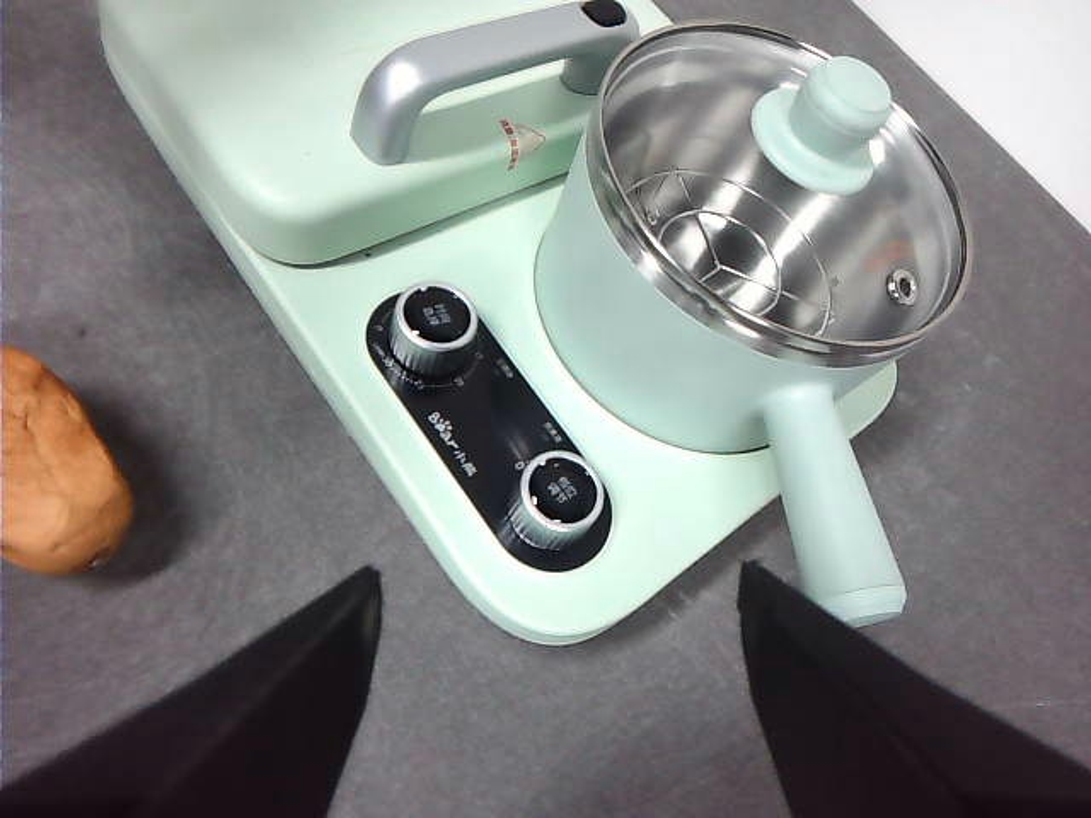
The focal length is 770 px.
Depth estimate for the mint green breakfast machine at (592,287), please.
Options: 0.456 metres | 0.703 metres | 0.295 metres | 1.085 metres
0.295 metres
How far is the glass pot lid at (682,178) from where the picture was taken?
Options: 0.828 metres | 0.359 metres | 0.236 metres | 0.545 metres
0.359 metres
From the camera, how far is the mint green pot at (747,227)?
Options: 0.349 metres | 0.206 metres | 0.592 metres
0.349 metres
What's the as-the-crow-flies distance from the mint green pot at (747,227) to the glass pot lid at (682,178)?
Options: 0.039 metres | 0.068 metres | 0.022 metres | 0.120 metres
0.039 metres
